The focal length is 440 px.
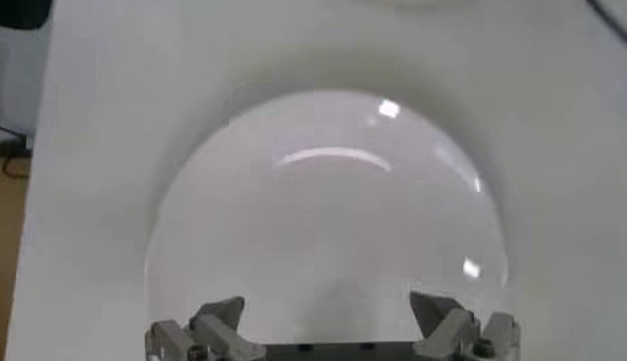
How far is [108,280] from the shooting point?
367mm

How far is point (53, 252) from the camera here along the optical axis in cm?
36.2

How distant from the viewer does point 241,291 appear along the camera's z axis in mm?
380

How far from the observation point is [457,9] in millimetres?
433

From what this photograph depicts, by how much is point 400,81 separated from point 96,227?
0.300 meters

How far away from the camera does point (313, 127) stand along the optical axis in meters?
0.387

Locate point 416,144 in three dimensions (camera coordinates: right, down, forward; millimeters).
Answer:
(92, -32, 397)

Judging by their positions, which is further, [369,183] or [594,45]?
[594,45]

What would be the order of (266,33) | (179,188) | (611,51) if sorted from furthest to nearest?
(611,51) > (266,33) > (179,188)

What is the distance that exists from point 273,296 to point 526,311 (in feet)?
0.822

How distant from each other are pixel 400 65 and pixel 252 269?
0.764 feet

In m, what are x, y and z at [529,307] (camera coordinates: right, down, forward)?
(0.214, 0.125, 0.423)

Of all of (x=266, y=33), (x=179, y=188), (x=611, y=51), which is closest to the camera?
(x=179, y=188)

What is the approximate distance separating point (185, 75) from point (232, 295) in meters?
0.196

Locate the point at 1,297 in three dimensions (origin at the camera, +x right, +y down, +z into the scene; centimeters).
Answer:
(-75.0, 28.1, 103.3)

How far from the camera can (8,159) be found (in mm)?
928

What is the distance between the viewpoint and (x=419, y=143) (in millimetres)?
396

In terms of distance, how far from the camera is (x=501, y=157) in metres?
0.429

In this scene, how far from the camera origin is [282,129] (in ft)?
1.252

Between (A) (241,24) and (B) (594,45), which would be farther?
(B) (594,45)

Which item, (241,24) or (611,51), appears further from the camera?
(611,51)

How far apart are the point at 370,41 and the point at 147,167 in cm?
23.2

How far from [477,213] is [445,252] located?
0.151ft
